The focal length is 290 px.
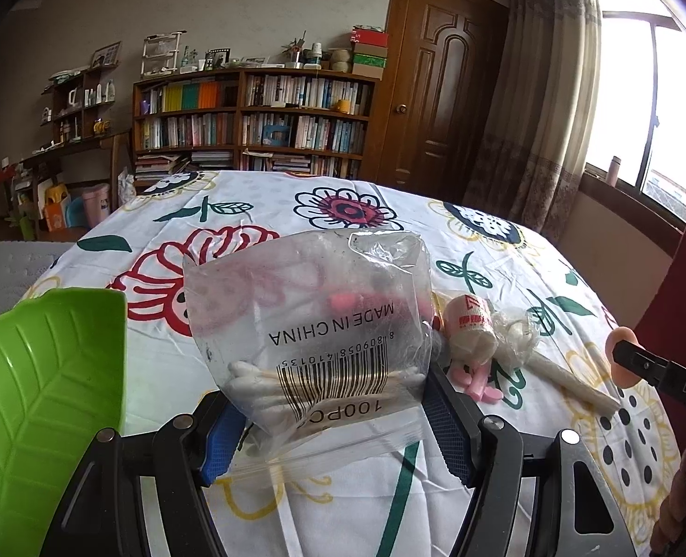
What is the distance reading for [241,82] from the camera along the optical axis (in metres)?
1.325

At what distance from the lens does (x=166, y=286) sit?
21.1 cm

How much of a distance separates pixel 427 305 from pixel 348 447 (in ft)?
0.319

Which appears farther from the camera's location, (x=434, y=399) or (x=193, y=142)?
(x=193, y=142)

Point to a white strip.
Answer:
(569, 383)

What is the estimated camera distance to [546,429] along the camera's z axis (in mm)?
152

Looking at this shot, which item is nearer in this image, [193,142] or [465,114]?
[193,142]

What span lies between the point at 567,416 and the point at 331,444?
19.5cm

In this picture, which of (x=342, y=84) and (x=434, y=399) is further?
(x=342, y=84)

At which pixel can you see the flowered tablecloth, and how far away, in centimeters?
[253,206], 35.4 centimeters

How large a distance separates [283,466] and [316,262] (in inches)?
4.38

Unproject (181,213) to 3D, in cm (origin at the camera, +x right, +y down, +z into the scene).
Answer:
(-20.5, -8.5, 31.8)

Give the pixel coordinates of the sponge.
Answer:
(622,336)

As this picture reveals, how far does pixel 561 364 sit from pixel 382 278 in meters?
0.249

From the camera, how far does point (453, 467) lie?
0.226 ft

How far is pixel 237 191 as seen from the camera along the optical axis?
1.297ft

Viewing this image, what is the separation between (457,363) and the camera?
19.7 centimetres

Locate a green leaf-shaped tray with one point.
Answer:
(43, 392)

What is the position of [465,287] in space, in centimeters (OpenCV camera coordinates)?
(12.7, 0.9, 27.9)

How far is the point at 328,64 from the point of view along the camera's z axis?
141.4 centimetres

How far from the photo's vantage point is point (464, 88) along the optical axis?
157.3 centimetres
